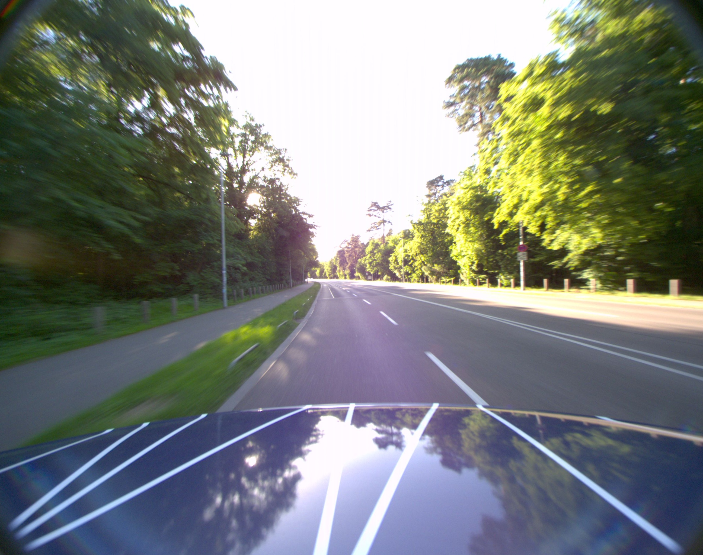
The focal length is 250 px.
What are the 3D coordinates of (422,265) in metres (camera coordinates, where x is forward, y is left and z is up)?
(40.36, -11.31, 2.43)

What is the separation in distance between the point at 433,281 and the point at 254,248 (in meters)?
25.9

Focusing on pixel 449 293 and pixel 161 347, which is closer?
pixel 161 347

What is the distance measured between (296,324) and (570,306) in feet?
38.3

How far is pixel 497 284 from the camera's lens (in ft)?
83.7

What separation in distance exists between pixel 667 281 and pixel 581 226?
5421mm

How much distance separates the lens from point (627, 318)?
7813 millimetres

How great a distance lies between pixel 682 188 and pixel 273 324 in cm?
1719

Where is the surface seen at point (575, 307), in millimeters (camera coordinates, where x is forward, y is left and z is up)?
(10369, -9351, -1126)

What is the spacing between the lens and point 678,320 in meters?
7.17

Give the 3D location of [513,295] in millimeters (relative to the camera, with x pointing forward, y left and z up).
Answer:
(15572, -10114, -983)

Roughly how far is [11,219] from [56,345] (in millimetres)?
3875

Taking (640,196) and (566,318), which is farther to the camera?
(640,196)

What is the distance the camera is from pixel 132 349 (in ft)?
20.3

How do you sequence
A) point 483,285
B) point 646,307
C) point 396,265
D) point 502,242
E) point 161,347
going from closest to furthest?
point 161,347
point 646,307
point 502,242
point 483,285
point 396,265

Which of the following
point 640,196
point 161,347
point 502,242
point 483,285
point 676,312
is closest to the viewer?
point 161,347

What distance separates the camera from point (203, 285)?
16017 millimetres

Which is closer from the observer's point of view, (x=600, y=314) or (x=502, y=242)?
(x=600, y=314)

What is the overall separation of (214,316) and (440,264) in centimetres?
3393

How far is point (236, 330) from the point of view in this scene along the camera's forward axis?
836 centimetres

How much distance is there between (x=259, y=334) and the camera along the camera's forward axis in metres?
6.94

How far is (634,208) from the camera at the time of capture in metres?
11.5

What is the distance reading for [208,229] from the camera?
16330 millimetres
